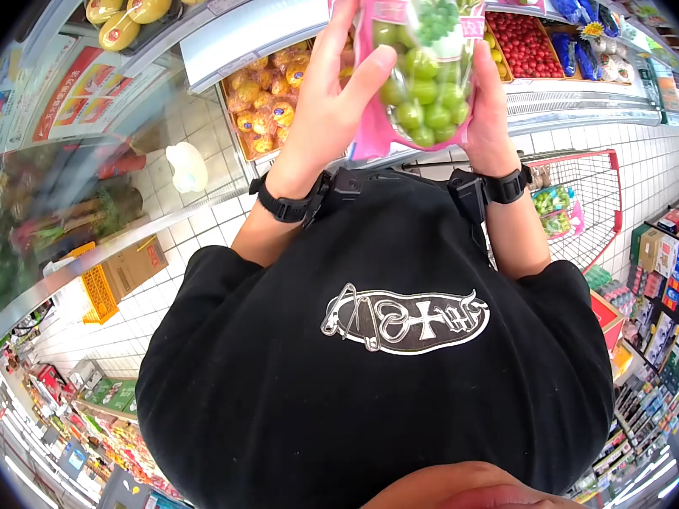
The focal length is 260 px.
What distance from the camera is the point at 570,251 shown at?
0.736 metres

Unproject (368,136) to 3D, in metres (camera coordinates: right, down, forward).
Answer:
(0.025, -0.103, 0.211)

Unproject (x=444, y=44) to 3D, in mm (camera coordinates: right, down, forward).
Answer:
(73, -150, 129)

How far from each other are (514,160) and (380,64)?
183mm

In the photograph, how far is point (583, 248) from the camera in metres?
0.700

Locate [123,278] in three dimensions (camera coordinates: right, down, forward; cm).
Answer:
(-134.3, 14.6, 119.8)

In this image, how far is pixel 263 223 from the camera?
269mm

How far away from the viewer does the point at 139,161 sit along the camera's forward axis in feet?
4.310

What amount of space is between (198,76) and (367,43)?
50.5 centimetres

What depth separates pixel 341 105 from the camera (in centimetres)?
14.9

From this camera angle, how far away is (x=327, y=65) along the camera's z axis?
0.506 ft

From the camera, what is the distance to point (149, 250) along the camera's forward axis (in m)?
1.470

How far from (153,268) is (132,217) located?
30.76 inches

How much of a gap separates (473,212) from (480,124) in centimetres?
10.7

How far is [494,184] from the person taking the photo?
0.248 metres

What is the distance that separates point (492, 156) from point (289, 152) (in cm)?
19.8

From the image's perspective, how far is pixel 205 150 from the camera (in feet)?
4.419
